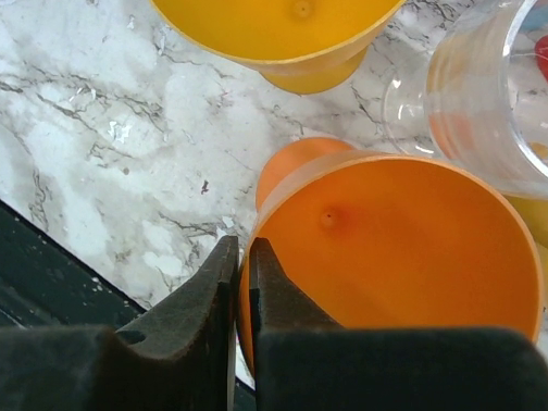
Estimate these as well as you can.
Measured from the camera, point (319, 277) is 179 millimetres away.
Measured from the camera, point (126, 365) is 41 millimetres away.
Measured from the camera, point (232, 271) is 116 millimetres away.
Measured from the camera, point (416, 246) is 166 millimetres away.
Measured from the camera, point (228, 331) is 105 millimetres away.
Measured from the camera, point (101, 243) is 316 millimetres away.
The estimated depth of point (147, 181) from the camera is 305 millimetres.
distance from point (228, 331) to point (416, 246) is roughly 87 millimetres
